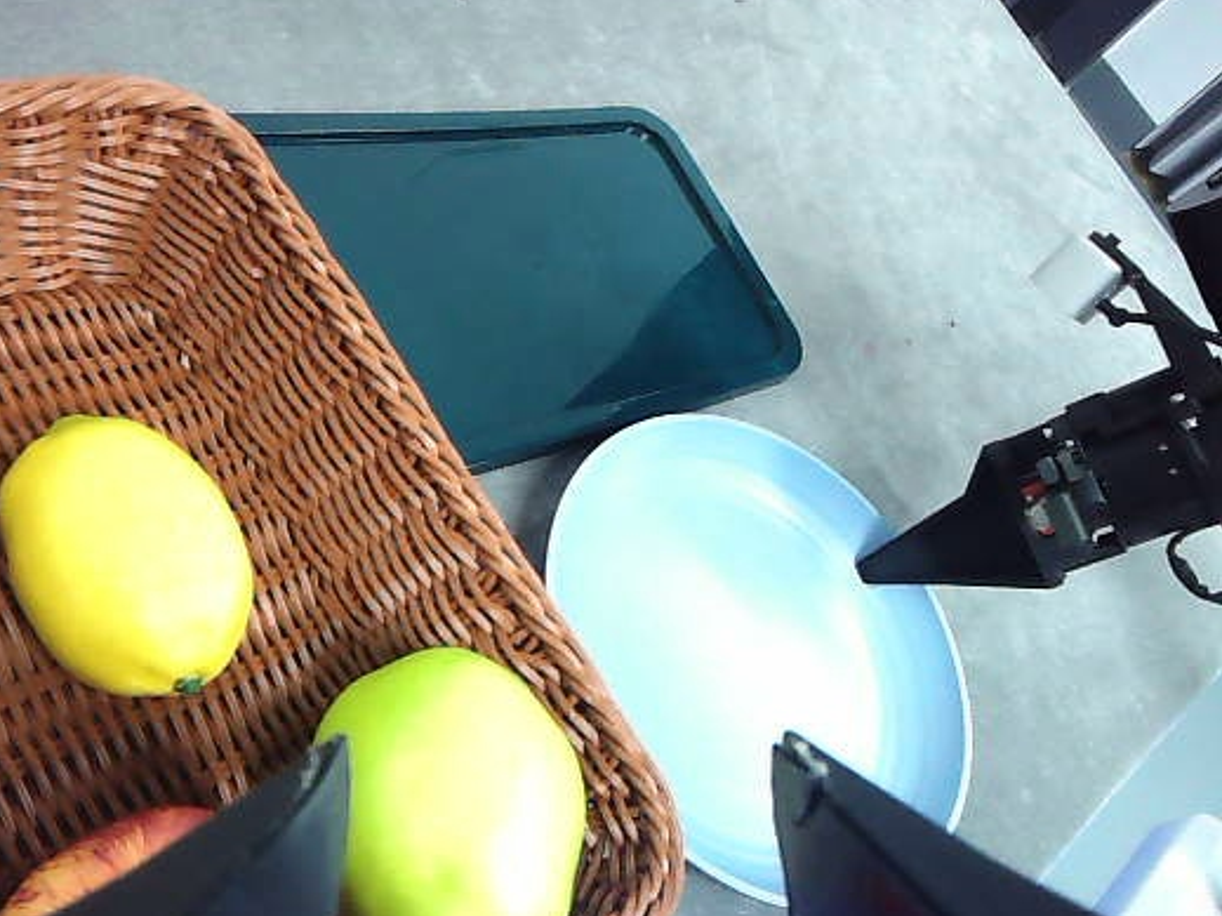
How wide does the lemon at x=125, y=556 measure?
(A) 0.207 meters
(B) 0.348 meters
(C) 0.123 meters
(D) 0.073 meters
D
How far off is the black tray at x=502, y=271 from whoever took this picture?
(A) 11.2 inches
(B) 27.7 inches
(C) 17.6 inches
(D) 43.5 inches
C
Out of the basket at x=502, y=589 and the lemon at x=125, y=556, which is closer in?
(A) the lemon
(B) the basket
A
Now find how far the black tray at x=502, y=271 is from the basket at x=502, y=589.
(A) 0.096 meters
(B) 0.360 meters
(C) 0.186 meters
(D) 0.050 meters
C
